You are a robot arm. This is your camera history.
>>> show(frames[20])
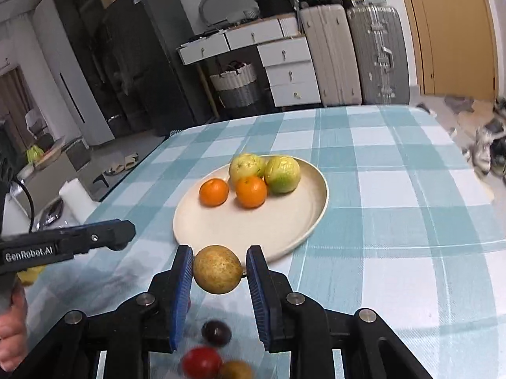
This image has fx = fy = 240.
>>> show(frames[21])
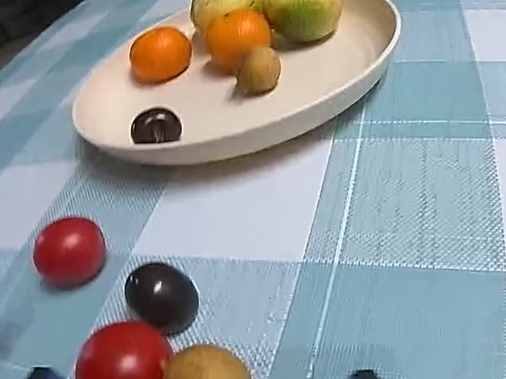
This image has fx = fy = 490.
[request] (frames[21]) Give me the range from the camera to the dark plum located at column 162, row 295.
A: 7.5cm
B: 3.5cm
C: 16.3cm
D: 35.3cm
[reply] C
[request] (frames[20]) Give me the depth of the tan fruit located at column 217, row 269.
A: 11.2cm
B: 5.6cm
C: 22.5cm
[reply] A
